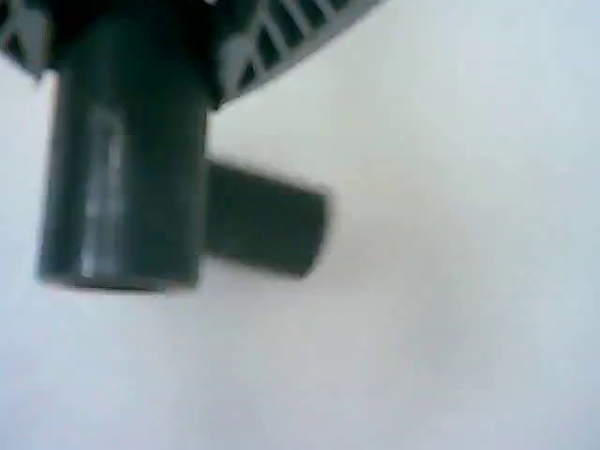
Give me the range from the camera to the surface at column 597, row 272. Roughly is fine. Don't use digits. Eighteen centimetres.
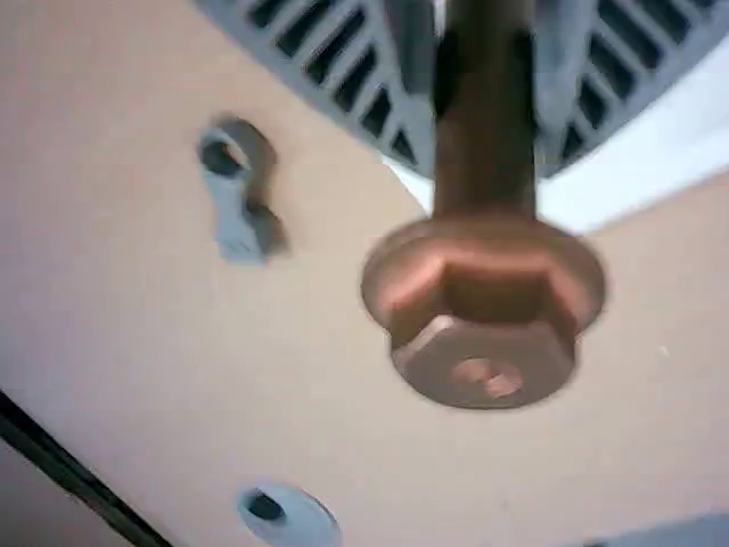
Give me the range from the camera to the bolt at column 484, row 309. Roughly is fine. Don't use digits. Six centimetres.
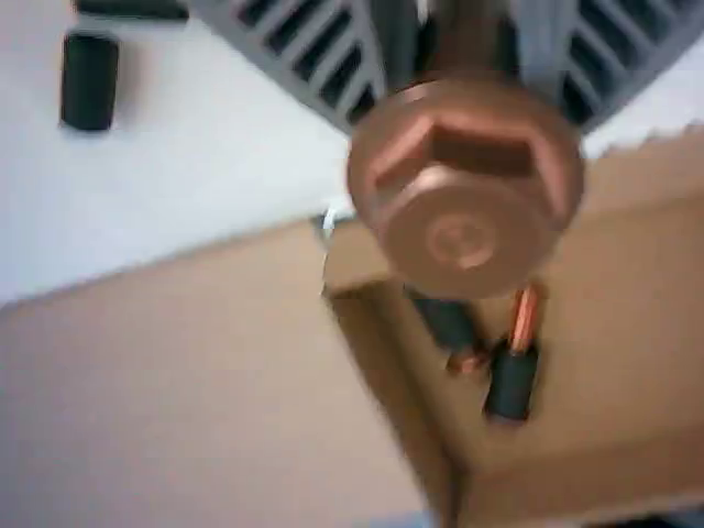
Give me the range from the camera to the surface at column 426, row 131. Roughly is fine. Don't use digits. Six centimetres.
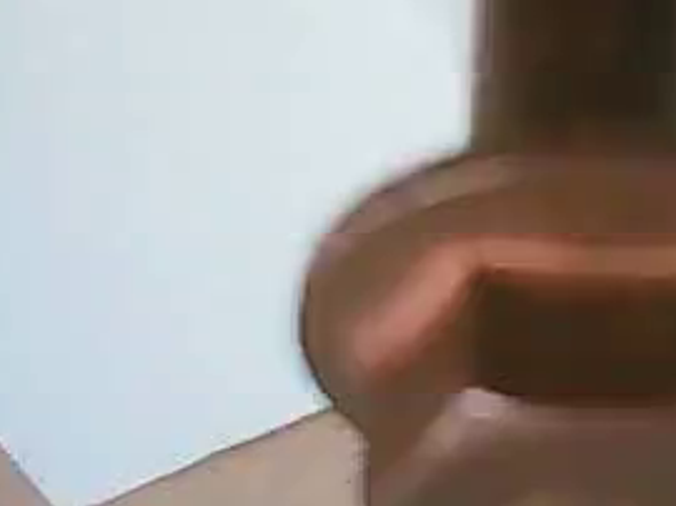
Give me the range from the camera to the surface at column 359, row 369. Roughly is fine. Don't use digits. Seven centimetres.
